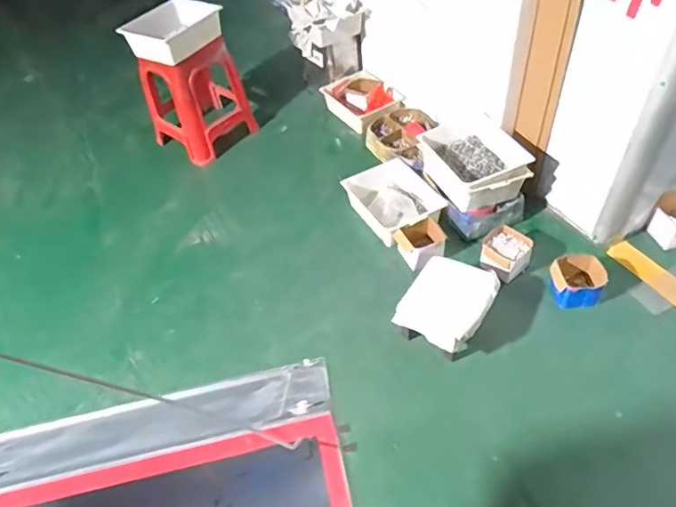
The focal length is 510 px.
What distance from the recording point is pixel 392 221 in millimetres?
1997

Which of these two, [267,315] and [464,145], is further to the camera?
[464,145]

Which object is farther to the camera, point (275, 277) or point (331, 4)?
point (331, 4)

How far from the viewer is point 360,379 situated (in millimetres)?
1520

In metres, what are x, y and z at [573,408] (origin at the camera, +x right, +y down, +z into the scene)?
(0.662, 0.437, 1.410)

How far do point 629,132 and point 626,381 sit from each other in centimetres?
76.8

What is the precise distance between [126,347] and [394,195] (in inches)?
44.93

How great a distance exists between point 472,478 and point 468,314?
0.443 metres

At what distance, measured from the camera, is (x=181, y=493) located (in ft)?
2.375

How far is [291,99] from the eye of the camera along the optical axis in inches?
108.62

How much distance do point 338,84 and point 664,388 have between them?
77.16 inches

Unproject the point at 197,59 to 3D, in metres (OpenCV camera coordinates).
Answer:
(-0.595, -0.821, 2.146)

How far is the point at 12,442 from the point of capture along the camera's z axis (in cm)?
67.4

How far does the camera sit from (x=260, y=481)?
732 mm

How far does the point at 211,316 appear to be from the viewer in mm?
1738

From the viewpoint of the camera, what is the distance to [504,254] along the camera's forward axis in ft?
5.795

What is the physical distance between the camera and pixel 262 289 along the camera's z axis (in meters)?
1.776

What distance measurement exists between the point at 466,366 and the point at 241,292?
79.2 centimetres

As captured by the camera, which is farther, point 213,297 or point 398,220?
point 398,220

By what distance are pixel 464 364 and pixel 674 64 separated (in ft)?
3.335

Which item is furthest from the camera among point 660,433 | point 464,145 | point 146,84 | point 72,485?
point 146,84

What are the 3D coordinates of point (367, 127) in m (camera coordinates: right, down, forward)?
(0.138, -0.583, 2.341)

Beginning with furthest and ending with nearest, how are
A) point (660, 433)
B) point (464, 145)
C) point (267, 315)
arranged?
1. point (464, 145)
2. point (267, 315)
3. point (660, 433)
